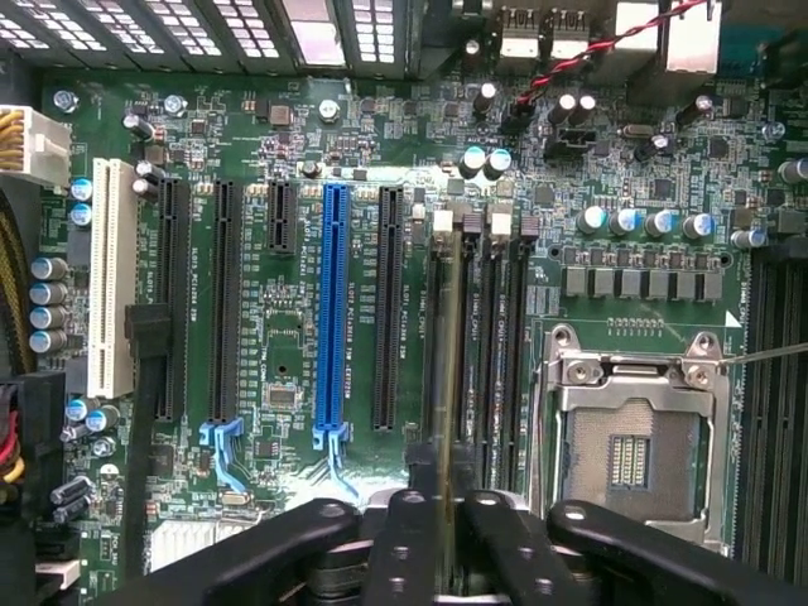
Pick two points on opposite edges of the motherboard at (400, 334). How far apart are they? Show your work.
True size: about 26.8 cm
Edge pixels: (60, 334), (745, 336)
Apparent size = sqrt((745 - 60)^2 + (336 - 334)^2) = 685 px
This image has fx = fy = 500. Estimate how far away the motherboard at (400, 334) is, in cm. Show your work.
Distance from the camera = focal length * true size / apparent size = 500 * 26.8 / 685 = 19.6 cm
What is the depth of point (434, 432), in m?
0.191
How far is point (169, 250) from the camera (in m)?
0.187
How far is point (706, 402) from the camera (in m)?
0.188
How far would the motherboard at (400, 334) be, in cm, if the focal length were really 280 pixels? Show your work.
Distance from the camera = focal length * true size / apparent size = 280 * 26.8 / 685 = 11.0 cm
